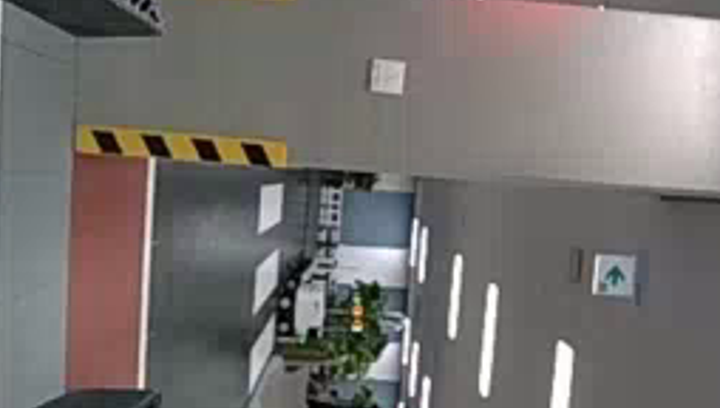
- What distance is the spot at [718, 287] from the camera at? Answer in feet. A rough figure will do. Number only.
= 8
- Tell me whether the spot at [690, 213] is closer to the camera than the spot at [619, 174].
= No.
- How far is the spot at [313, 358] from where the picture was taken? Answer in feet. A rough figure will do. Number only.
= 23
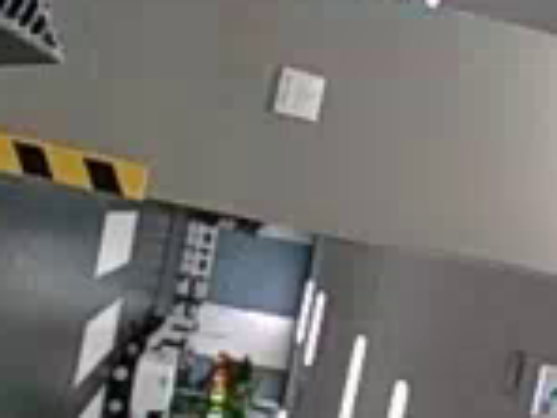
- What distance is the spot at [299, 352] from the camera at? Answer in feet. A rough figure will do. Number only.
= 23
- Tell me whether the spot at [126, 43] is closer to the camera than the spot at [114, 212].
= Yes.
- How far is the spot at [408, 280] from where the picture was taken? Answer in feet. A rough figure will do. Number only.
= 22
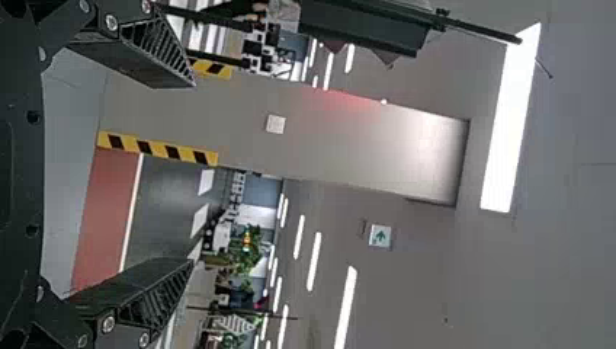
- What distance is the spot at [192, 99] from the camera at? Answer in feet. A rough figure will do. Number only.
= 7
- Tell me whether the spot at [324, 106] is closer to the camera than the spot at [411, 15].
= No.
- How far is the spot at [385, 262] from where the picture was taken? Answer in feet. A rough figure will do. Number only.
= 11
